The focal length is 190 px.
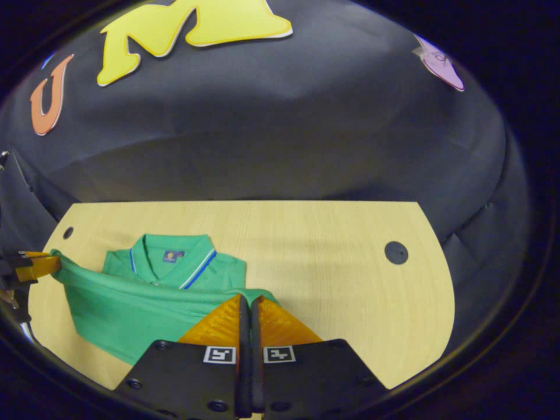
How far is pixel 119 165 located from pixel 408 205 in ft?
2.28

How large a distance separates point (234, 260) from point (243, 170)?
0.595 feet

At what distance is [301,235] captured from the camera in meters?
0.33

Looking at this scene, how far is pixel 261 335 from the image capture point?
3.12 inches

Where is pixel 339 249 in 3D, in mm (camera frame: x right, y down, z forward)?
(107, 76, 312)

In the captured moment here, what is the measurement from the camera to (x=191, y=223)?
349 mm

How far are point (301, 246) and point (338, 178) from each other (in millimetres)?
165

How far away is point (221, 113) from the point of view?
0.24 meters

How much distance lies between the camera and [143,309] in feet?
0.63

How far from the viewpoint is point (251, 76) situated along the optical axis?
197 mm

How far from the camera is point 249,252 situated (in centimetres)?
30.4

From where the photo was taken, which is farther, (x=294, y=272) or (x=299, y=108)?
(x=294, y=272)

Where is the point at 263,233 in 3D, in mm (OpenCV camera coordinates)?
(-28, 48, 335)

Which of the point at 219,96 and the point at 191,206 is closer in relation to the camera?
the point at 219,96

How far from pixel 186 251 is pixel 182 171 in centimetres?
17.4

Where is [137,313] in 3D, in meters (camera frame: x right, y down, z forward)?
(-0.210, 0.185, 0.183)

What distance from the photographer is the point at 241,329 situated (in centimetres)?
8.2

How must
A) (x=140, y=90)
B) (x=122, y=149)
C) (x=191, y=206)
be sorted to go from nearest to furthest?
1. (x=140, y=90)
2. (x=122, y=149)
3. (x=191, y=206)

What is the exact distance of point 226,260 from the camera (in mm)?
287

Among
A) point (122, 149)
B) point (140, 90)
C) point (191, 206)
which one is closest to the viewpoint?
point (140, 90)

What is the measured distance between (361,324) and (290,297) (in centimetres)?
12.5

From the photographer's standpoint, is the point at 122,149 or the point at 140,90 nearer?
the point at 140,90

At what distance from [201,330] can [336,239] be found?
29.1 centimetres
